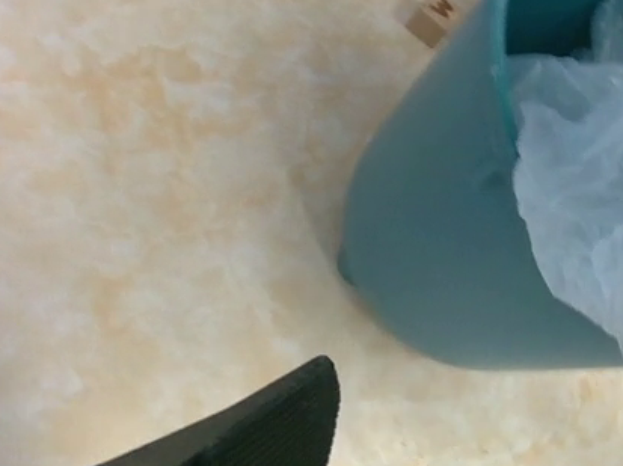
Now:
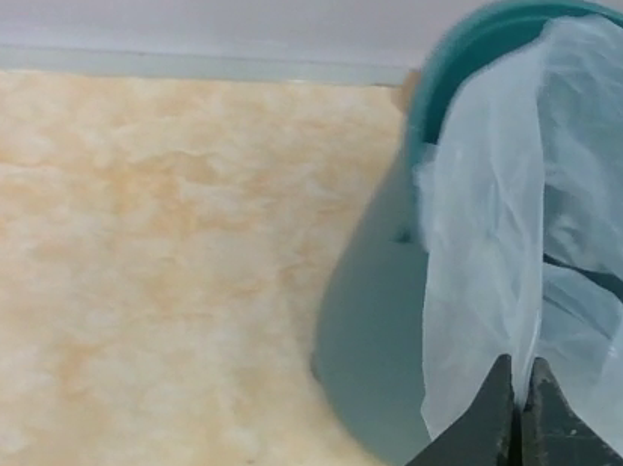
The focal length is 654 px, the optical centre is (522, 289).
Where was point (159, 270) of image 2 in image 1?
[166, 188]
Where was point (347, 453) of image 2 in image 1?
[389, 350]
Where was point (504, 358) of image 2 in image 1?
moved
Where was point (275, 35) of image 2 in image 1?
out of view
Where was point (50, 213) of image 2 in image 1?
[34, 138]
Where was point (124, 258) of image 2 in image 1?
[127, 179]
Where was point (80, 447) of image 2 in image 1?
[136, 379]
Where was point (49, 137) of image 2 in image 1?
[5, 46]
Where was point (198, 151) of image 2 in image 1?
[174, 44]
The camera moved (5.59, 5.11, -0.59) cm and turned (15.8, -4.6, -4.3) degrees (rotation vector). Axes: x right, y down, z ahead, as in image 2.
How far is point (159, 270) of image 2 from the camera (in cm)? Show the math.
In image 1: (166, 188)
Lens distortion: small
Corrected for the turn = (166, 188) rotated by (-15.8, 4.6, 4.3) degrees = (236, 347)
Parallax in x = 236 - 159 = 77 px
Pixels from centre = 236 - 522 = -286 px
Depth = (focal length × move right - pixels from centre × move ahead) / parallax = (654 × 5.59 - (-286) × (-0.59)) / 77 = (3655.86 - 168.74) / 77 = 3487.12 / 77 = 45.3 cm
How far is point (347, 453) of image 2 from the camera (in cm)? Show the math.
In image 1: (389, 350)
Lens distortion: small
Corrected for the turn = (389, 350) rotated by (-15.8, 4.6, 4.3) degrees = (425, 530)
Parallax in x = 425 - 347 = 78 px
Pixels from centre = 425 - 522 = -97 px
Depth = (focal length × move right - pixels from centre × move ahead) / parallax = (654 × 5.59 - (-97) × (-0.59)) / 78 = (3655.86 - 57.23) / 78 = 3598.63 / 78 = 46.1 cm
